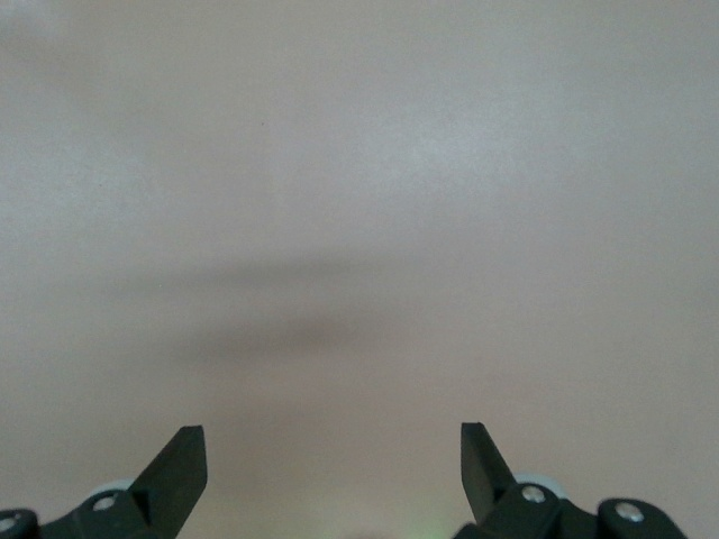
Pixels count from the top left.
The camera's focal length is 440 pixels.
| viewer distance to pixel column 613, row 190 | 59.4 cm |
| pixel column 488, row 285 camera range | 62.6 cm |
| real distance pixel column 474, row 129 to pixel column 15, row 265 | 70.0 cm |
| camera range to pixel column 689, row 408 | 64.8 cm |
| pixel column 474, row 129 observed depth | 58.8 cm |
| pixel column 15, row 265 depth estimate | 64.5 cm |
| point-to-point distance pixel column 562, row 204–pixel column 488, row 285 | 15.1 cm |
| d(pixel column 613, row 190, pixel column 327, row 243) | 40.4 cm |
